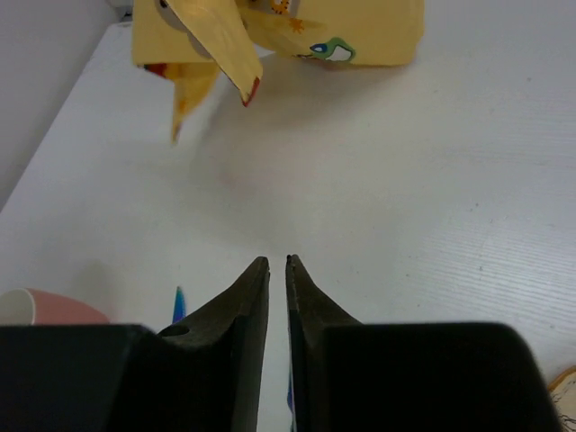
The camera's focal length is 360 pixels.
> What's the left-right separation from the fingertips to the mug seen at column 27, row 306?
It's 26cm to the left.
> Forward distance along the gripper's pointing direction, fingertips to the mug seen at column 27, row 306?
Roughly 8cm ahead of the tips.
